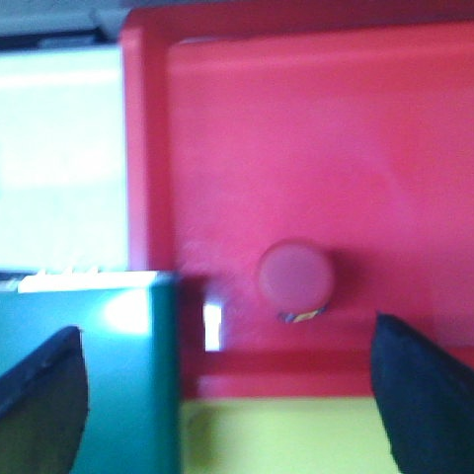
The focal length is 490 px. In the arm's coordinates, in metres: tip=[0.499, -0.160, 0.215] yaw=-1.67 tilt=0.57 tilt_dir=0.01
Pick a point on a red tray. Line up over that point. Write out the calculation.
Red tray: pixel (370, 130)
Where the gripper would land: (257, 340)
Offset right in the image ≈ 0.077 m
Offset up in the image ≈ 0.131 m
Image right, in the arm's axes = (cos(yaw), sin(yaw)) = (cos(-1.67), sin(-1.67)) = (-0.099, -0.995)
Image up, in the arm's axes = (-sin(yaw), cos(yaw)) = (0.995, -0.099)
Move = offset right × image right + offset up × image up = 0.077 × (-0.099, -0.995) + 0.131 × (0.995, -0.099) = (0.123, -0.090) m
Target = tip + move = (0.499, -0.160) + (0.123, -0.090) = (0.622, -0.250) m
Length of the move = √(0.123² + (-0.090)²) = 0.152 m
Lined up before the move (within 0.02 m)? 0.152 ≥ 0.02, so no
